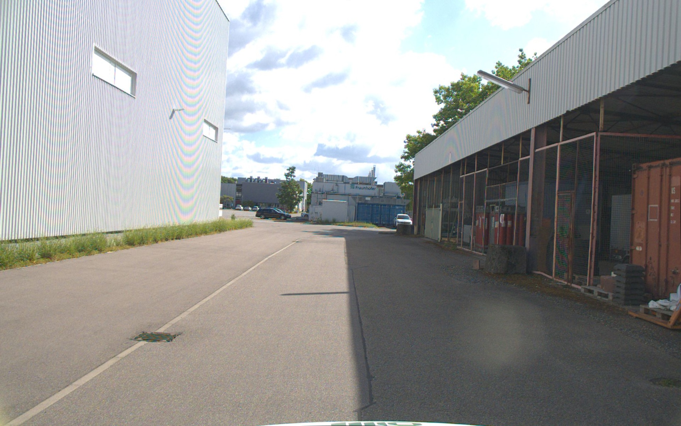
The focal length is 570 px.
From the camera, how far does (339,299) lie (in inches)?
404

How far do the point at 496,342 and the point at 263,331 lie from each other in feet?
9.74

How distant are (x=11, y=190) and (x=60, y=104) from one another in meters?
3.65

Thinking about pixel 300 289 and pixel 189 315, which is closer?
pixel 189 315

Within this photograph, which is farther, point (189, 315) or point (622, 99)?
point (622, 99)

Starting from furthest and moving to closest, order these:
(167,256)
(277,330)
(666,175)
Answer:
(167,256) > (666,175) > (277,330)

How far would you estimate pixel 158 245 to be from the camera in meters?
20.4

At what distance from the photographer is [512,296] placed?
1105 centimetres

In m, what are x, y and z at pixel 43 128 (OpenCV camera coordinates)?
(-9.11, -2.32, 17.24)

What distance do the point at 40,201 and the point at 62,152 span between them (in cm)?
197

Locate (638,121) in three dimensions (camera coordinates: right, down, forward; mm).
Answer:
(10948, -3133, 21421)

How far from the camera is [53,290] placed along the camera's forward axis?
9727 millimetres

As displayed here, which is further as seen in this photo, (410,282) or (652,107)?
(652,107)

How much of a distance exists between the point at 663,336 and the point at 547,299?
10.3 feet

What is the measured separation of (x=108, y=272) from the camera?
12506 millimetres

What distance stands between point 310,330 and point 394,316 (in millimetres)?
1571

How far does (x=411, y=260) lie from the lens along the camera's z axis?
1911 centimetres

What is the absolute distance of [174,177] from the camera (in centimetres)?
3083

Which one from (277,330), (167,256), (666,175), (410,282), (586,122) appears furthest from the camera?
(586,122)

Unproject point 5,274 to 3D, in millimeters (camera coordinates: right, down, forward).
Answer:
(-6525, 1188, 10959)

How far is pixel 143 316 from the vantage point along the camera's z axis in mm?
8374

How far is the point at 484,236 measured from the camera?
72.9 ft

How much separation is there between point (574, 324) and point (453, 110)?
41.6 meters
